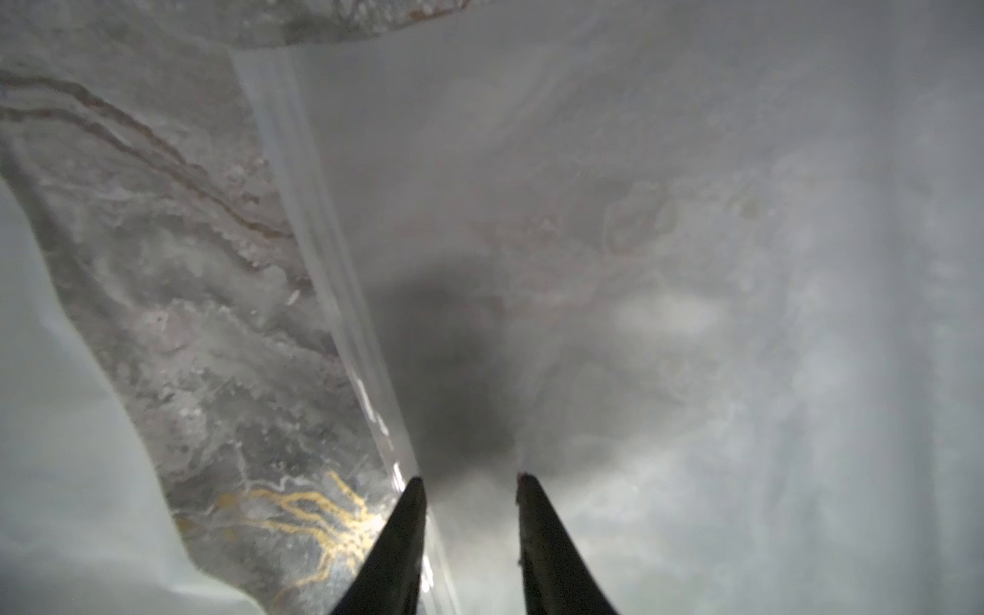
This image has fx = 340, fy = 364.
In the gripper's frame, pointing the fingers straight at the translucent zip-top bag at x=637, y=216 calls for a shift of 43 millimeters right and 65 millimeters up.
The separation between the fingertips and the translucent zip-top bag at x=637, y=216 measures 84 millimeters.
